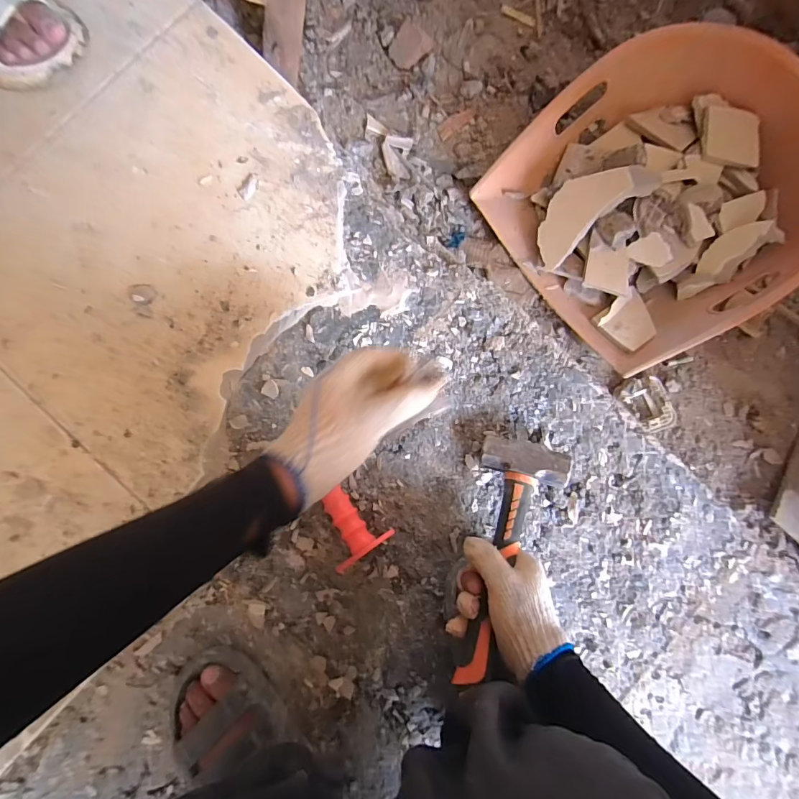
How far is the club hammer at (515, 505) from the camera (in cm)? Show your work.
Edge pixels: (527, 440), (498, 678)
Actual span across the line of sight: about 26.5 cm
Apparent span = sqrt((527 - 498)^2 + (678 - 440)^2) = 240 px
Focal length: about 410 px
Distance = focal length * actual span / apparent span = 410 * 26.5 / 240 = 45.3 cm
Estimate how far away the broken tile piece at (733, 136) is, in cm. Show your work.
Edge pixels: (728, 105), (728, 166)
Actual span across the line of sight: about 8.5 cm
Apparent span = 166 - 105 = 61 px
Distance = focal length * actual span / apparent span = 410 * 8.5 / 61 = 57.1 cm
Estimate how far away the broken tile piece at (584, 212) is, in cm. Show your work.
Edge pixels: (543, 266), (659, 174)
Actual span across the line of sight: about 21.4 cm
Apparent span = sqrt((659 - 543)^2 + (266 - 174)^2) = 148 px
Distance = focal length * actual span / apparent span = 410 * 21.4 / 148 = 59.3 cm
